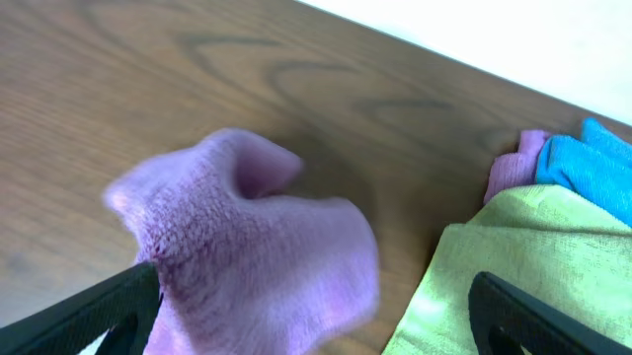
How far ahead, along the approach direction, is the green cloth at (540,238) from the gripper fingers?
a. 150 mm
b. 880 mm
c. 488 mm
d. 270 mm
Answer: a.
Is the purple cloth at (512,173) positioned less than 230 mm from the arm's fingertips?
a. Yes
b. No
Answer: b.
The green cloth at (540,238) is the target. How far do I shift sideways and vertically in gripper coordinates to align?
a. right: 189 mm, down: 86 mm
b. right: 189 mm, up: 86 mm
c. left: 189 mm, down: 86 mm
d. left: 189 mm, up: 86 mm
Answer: a.
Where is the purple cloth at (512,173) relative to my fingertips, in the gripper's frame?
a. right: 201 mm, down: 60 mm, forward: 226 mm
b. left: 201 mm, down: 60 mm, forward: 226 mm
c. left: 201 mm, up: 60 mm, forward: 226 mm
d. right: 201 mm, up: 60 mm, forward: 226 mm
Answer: a.
